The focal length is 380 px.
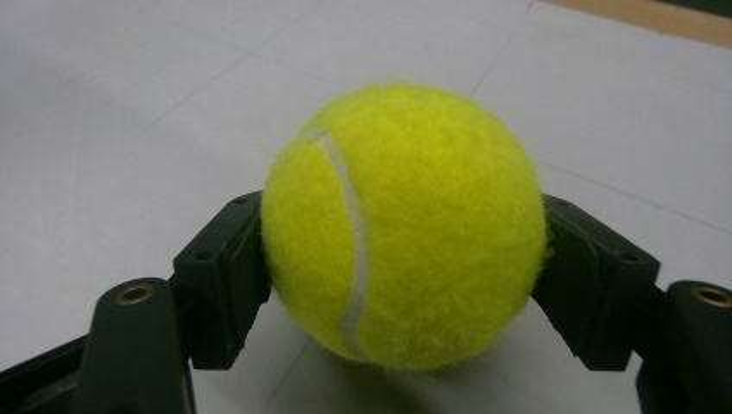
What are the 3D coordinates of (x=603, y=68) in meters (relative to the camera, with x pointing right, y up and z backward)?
(0.133, 0.078, -0.207)

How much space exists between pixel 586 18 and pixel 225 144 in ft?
0.774

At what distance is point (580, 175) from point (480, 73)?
7.8 centimetres

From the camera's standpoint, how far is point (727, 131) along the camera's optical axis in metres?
0.178

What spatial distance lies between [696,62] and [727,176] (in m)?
0.091

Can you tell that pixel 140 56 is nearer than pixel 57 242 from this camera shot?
No

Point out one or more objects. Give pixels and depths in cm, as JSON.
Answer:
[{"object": "yellow tennis ball", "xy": [403, 226], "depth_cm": 5.5}]

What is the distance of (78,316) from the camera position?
11.9 centimetres

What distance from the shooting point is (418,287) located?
5.7 cm

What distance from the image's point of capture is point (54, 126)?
17.1 centimetres

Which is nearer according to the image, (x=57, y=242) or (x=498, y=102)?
(x=57, y=242)

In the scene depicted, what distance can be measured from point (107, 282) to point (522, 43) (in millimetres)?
237

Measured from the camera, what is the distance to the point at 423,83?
0.195 meters

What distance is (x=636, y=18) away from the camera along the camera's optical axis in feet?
0.828

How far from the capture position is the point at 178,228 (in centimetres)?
14.0

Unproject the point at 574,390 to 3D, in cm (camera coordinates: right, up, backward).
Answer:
(6.1, -5.4, -10.9)

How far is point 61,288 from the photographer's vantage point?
124 millimetres

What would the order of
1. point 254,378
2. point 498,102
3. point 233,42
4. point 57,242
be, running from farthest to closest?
point 233,42 → point 498,102 → point 57,242 → point 254,378
